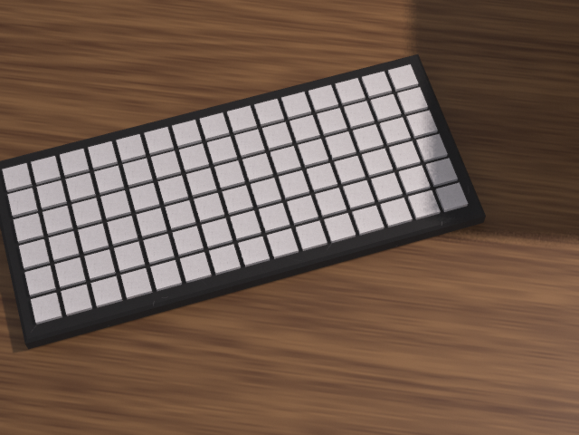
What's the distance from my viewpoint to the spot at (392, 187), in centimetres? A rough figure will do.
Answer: 75 cm
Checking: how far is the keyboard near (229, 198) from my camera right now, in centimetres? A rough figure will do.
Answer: 74 cm
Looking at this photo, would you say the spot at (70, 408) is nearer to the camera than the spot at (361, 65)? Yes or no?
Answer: yes
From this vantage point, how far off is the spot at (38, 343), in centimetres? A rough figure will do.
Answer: 71 cm
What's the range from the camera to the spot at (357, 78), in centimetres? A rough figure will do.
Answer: 78 cm
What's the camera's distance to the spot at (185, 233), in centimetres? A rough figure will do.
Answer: 73 cm
